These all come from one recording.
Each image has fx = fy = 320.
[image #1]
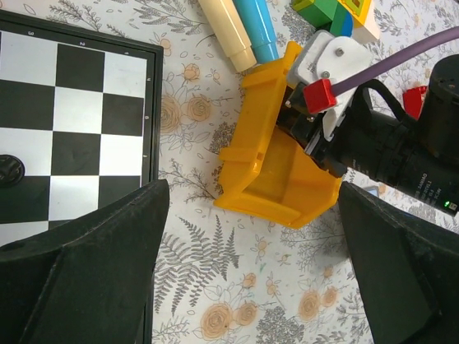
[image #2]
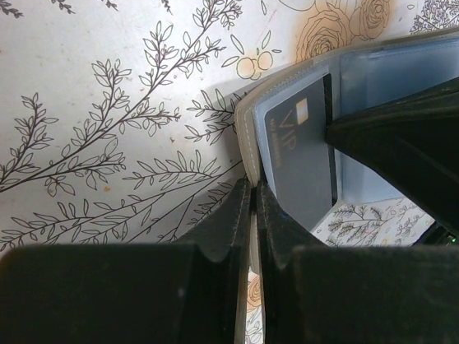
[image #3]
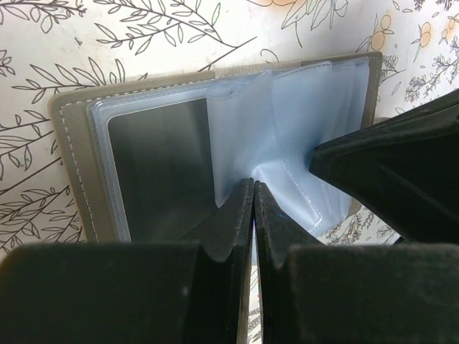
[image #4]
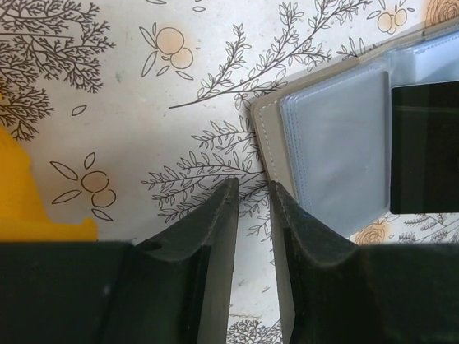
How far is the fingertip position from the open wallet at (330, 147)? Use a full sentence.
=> The separation between the fingertips and the open wallet at (330, 147) measures 0.043 metres.
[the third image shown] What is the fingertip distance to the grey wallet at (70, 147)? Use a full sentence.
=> The gap between the jaw tips and the grey wallet at (70, 147) is about 0.076 metres.
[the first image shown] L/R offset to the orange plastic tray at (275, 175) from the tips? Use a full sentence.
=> The horizontal offset in the image from the tool tip to the orange plastic tray at (275, 175) is 0.025 metres to the right.
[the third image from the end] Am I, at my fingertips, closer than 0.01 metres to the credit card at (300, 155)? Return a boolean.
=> false
